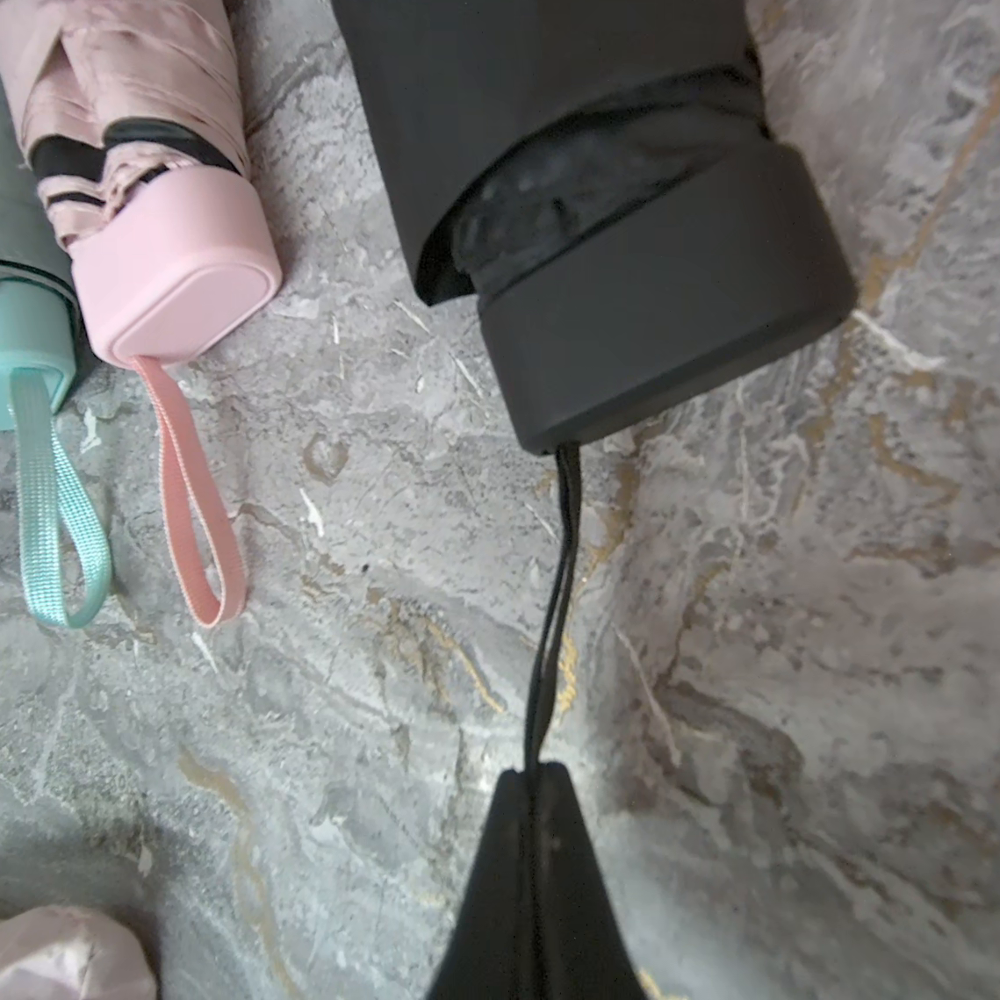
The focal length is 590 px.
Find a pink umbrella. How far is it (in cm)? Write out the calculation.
Pixel: (105, 21)
Opposite edges: (77, 289), (270, 237)
Span in pixels = sqrt((270 - 77)^2 + (289 - 237)^2) = 200 px
Physical span: about 5.1 cm
Distance from the camera = focal length * physical span / span in pixels = 590 * 5.1 / 200 = 15.0 cm
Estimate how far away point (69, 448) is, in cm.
20.1
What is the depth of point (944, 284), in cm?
9.1
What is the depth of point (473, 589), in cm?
12.7
